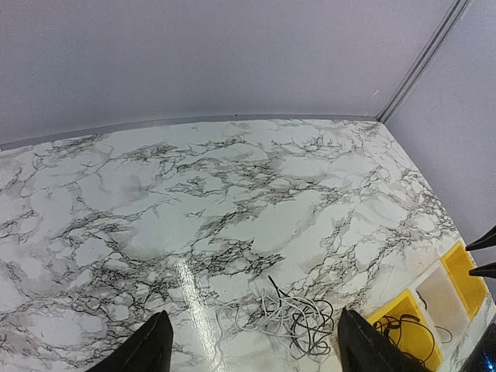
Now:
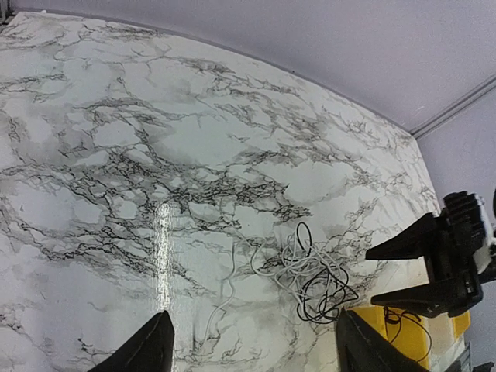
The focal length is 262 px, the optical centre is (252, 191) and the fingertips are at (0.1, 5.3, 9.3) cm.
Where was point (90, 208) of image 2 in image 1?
[92, 320]
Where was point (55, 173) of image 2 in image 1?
[57, 300]
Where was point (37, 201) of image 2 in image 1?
[52, 326]
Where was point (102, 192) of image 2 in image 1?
[97, 304]
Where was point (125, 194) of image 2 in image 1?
[115, 301]
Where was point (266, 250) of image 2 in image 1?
[248, 307]
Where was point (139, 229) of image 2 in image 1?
[135, 325]
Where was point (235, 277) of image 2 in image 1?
[226, 339]
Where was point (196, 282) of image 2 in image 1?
[193, 353]
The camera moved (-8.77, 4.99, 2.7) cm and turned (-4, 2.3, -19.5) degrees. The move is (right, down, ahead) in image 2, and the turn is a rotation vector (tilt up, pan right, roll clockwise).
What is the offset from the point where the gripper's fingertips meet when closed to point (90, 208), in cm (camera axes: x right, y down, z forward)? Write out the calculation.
Same point in image 1: (92, 320)
Lens distortion: too large to triangulate
Depth ≈ 24.0 cm
Right of the camera ≈ -17.2 cm
Down from the camera ≈ 1.9 cm
From the fingertips = (right, down, depth) − fingertips = (-17.2, 1.9, 24.0) − (0.1, 5.3, 9.3) = (-17.3, -3.4, 14.7) cm
Is that point where the fingertips would close? no
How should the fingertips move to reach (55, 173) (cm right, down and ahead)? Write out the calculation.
Same point in image 1: (57, 300)
Lens distortion: too large to triangulate
Depth ≈ 23.2 cm
Right of the camera ≈ -21.8 cm
Down from the camera ≈ -1.9 cm
From the fingertips = (right, down, depth) − fingertips = (-21.8, -1.9, 23.2) − (0.1, 5.3, 9.3) = (-21.9, -7.2, 13.9) cm
Is that point where the fingertips would close? no
